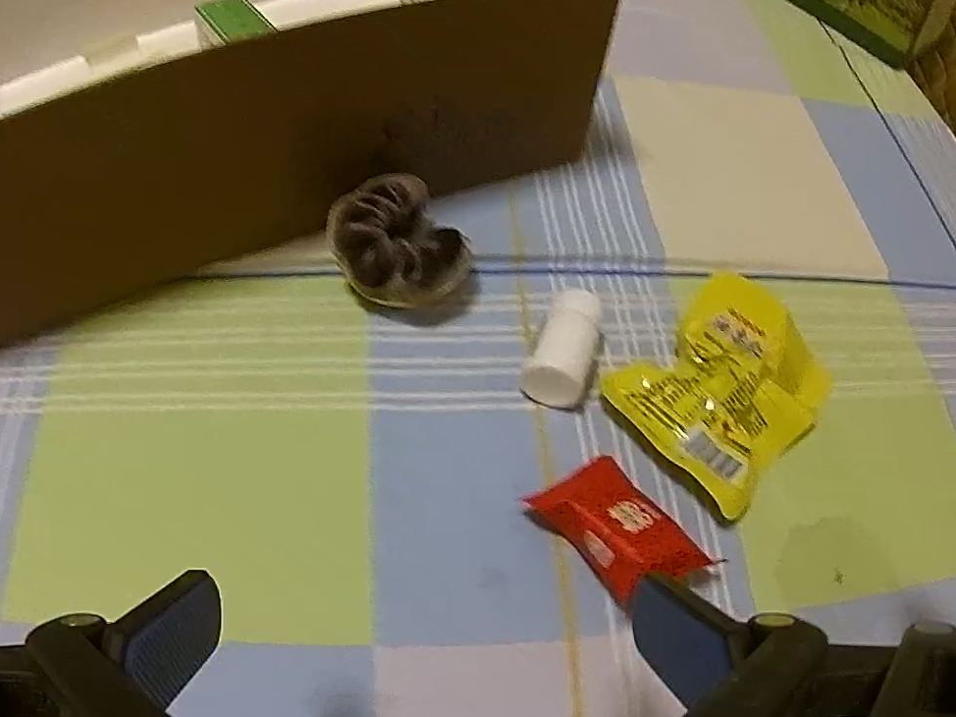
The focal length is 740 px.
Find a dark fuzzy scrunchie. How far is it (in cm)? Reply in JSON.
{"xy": [398, 251], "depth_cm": 30.8}
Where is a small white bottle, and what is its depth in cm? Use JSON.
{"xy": [564, 350], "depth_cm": 29.2}
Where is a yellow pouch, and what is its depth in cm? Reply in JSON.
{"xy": [724, 379], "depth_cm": 29.5}
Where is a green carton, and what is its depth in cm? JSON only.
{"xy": [236, 15], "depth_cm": 36.1}
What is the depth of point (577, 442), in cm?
29.8
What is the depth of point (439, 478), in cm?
28.7
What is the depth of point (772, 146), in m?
0.411
